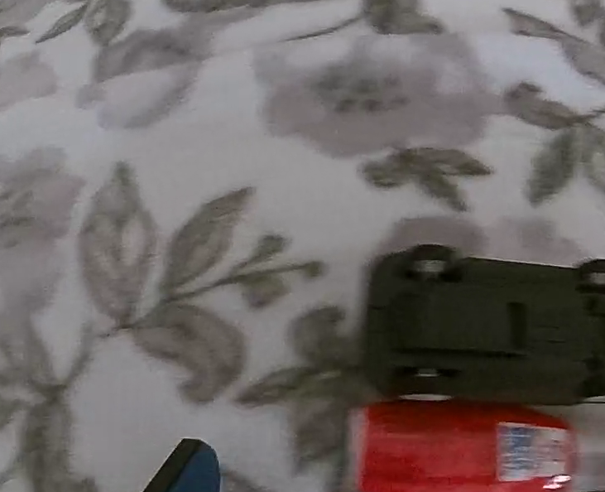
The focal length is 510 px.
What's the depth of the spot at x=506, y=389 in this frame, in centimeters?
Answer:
10.2 centimeters
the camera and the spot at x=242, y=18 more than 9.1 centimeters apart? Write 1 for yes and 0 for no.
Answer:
1
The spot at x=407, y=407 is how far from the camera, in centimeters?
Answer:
10.9 centimeters
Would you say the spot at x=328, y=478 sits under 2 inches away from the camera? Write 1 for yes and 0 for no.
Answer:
0
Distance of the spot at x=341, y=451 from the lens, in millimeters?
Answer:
122 millimeters
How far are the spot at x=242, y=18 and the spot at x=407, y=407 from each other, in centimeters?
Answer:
15.2 centimeters
